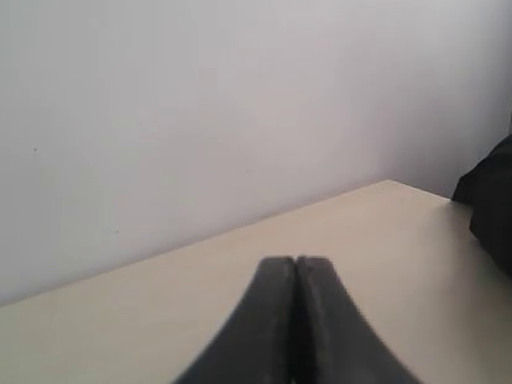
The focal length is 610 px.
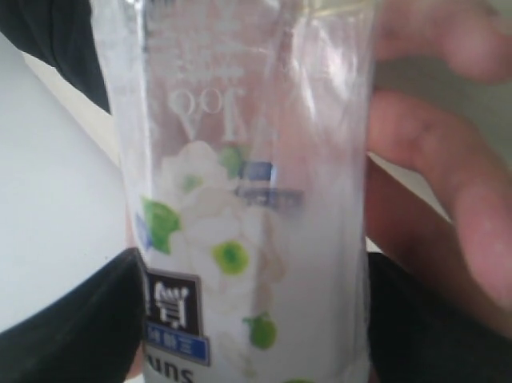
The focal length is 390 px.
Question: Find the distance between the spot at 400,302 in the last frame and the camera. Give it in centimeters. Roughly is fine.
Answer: ~9 cm

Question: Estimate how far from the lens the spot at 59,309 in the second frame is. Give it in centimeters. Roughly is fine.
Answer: ~8 cm

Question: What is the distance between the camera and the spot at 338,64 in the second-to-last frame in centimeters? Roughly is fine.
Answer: ~90 cm

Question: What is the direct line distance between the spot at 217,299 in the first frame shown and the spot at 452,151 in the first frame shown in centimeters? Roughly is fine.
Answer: ~71 cm

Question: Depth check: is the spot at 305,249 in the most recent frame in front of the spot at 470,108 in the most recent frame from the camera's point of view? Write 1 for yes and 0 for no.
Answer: 1

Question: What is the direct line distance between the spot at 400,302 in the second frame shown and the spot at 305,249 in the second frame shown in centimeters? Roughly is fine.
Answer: ~3 cm

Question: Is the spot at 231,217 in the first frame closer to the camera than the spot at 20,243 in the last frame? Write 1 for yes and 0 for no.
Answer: 0

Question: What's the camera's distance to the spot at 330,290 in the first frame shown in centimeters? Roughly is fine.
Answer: ~10 cm

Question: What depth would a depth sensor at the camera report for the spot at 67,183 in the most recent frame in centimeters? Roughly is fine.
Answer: ~49 cm

